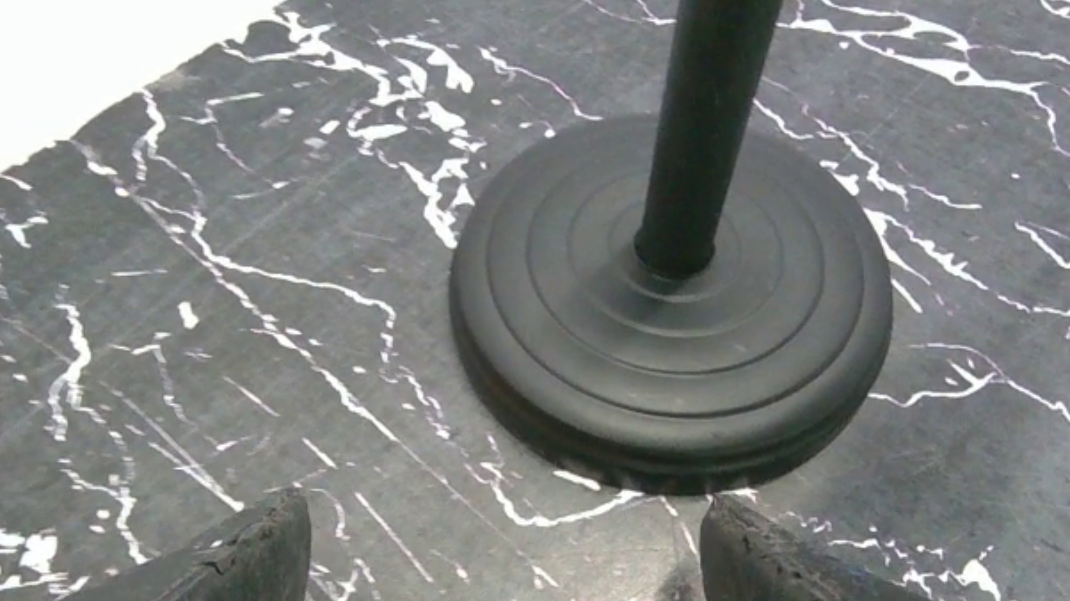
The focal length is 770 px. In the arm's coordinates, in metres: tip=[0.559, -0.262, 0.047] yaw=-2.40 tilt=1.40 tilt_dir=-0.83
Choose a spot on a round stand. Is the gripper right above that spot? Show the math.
Round stand: at (672, 315)
Where the gripper would land: (508, 555)
Error right in the image: about 0.039 m
Error up in the image: about 0.053 m
Image right, in the arm's axes = (cos(yaw), sin(yaw)) = (cos(-2.40), sin(-2.40)) = (-0.737, -0.675)
Image up, in the arm's axes = (-sin(yaw), cos(yaw)) = (0.675, -0.737)
Move = error right * image right + error up * image up = 0.039 * (-0.737, -0.675) + 0.053 * (0.675, -0.737) = (0.007, -0.065) m
Target = tip + move = (0.559, -0.262) + (0.007, -0.065) = (0.566, -0.327) m
Length of the move = sqrt(0.007^2 + (-0.065)^2) = 0.065 m
Lined up (within 0.02 m)? 0.065 >= 0.02, so no
